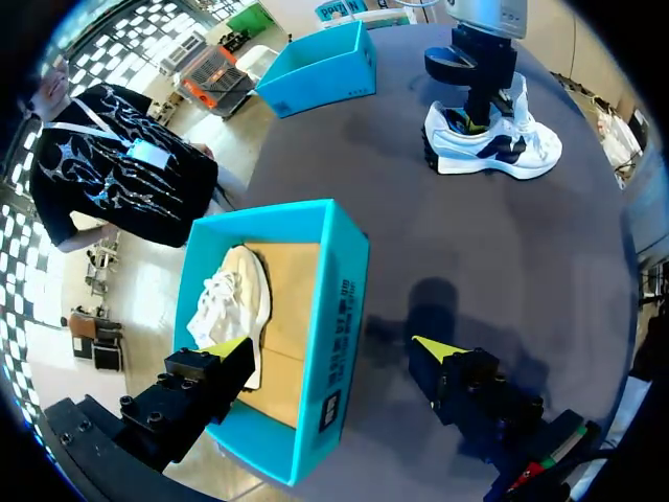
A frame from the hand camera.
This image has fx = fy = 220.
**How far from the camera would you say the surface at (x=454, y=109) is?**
approximately 25.9cm

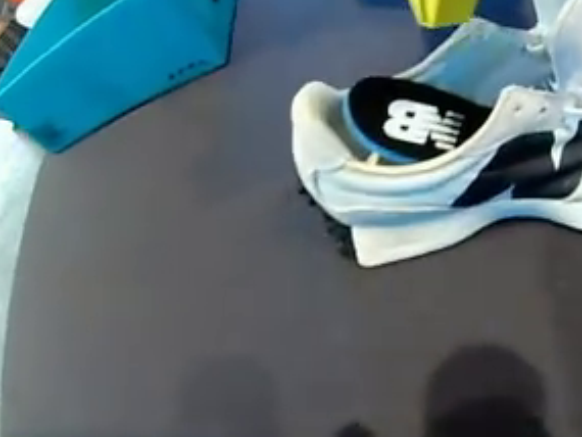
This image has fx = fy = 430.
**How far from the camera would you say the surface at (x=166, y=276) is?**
approximately 36.4cm

